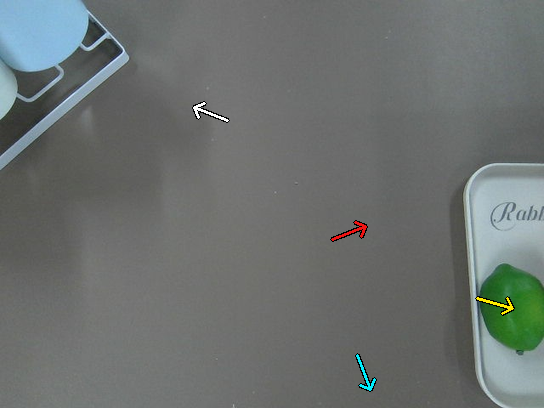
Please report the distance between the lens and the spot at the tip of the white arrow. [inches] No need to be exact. 15
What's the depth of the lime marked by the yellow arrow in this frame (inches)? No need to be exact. 13
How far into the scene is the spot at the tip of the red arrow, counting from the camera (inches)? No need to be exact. 15
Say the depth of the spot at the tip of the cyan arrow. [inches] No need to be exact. 14
